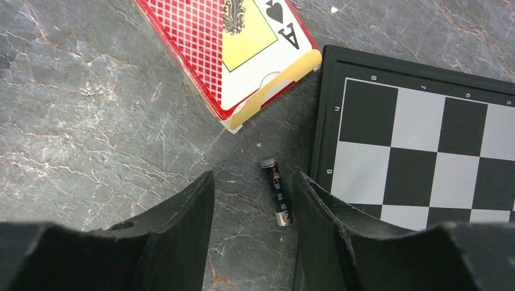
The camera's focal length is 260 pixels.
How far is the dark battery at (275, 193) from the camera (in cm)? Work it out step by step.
True span ≈ 4.1 cm
Edges: (267, 159), (283, 225)
Span in pixels = √((283 - 267)² + (225 - 159)²) = 68 px
Distance from the camera = focal length × true span / span in pixels = 260 × 4.1 / 68 = 15.7 cm
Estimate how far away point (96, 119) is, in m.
0.14
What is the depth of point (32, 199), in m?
0.13
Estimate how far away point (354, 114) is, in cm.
15.0
